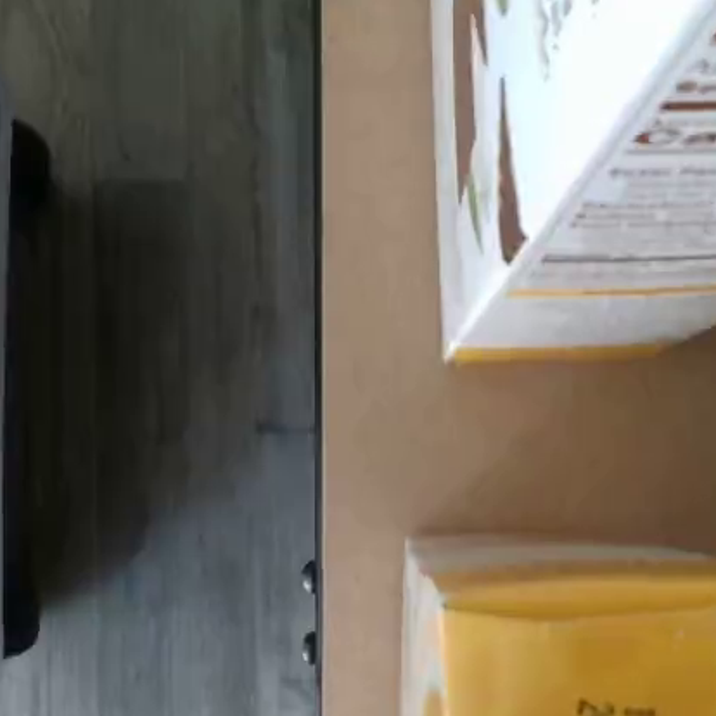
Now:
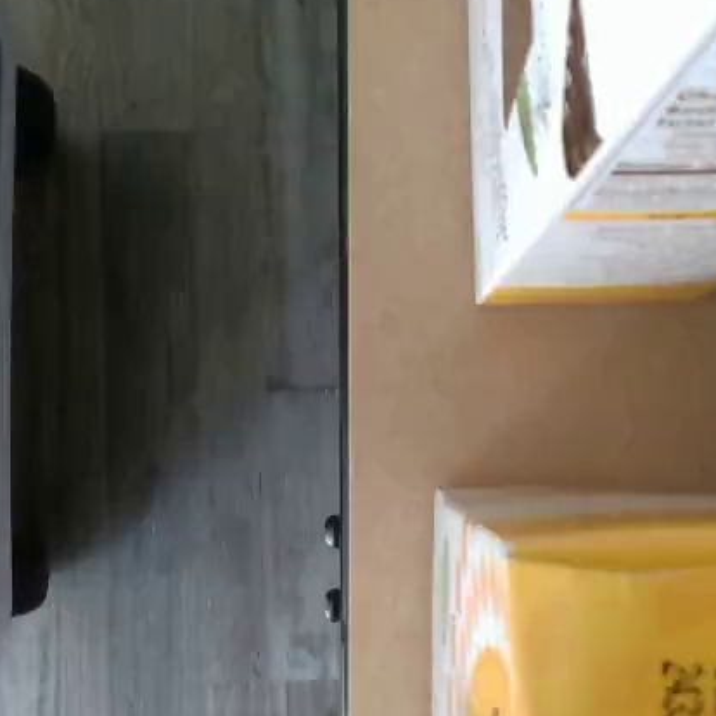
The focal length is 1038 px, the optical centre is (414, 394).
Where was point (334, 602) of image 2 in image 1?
[311, 645]
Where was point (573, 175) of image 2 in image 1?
[508, 262]
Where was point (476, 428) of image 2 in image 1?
[444, 478]
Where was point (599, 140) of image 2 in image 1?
[524, 237]
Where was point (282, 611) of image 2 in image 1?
[272, 653]
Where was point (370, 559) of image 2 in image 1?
[343, 604]
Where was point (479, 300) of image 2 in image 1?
[446, 357]
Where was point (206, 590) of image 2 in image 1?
[196, 632]
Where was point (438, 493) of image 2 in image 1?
[407, 541]
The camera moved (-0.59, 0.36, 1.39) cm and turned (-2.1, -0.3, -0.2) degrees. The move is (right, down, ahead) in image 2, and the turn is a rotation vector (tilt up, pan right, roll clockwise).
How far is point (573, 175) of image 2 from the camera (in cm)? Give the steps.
Same point in image 1: (508, 262)
Lens distortion: small
With the camera's turn undone = (508, 262) rotated by (2.1, 0.3, 0.2) degrees = (515, 223)
Parallax in x = 515 - 573 = -58 px
Pixels from centre = 515 - 414 = 101 px
Depth = (focal length · move right - pixels from centre · move ahead) / parallax = (1038 · (-0.59) - 101 · 1.39) / (-58) = (-612.42 - 140.39) / (-58) = -752.81 / (-58) = 13.0 cm
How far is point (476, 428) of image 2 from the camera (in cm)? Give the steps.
Same point in image 1: (444, 478)
Lens distortion: small
With the camera's turn undone = (444, 478) rotated by (2.1, 0.3, 0.2) degrees = (449, 440)
Parallax in x = 449 - 476 = -27 px
Pixels from centre = 449 - 414 = 35 px
Depth = (focal length · move right - pixels from centre · move ahead) / parallax = (1038 · (-0.59) - 35 · 1.39) / (-27) = (-612.42 - 48.65) / (-27) = -661.07 / (-27) = 24.5 cm
